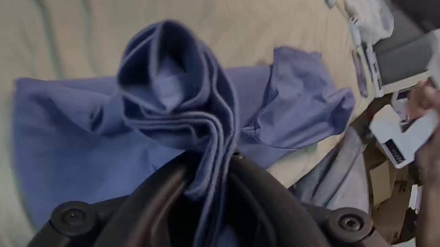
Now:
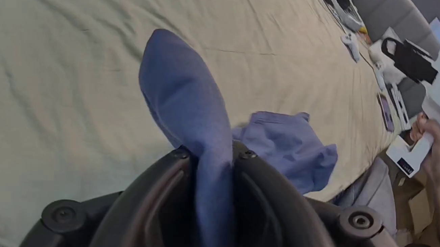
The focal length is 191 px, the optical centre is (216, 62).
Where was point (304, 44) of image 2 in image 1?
out of view
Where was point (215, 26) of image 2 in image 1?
out of view
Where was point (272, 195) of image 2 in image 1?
on the gripper
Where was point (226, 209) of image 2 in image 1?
on the gripper
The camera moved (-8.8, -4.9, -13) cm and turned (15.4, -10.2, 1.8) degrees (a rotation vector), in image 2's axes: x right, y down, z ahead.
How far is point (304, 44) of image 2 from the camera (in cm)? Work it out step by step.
In image 1: out of view, so can't triangulate
Depth ≈ 55.2 cm
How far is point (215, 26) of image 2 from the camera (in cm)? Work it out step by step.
In image 1: out of view, so can't triangulate
Depth ≈ 44.0 cm
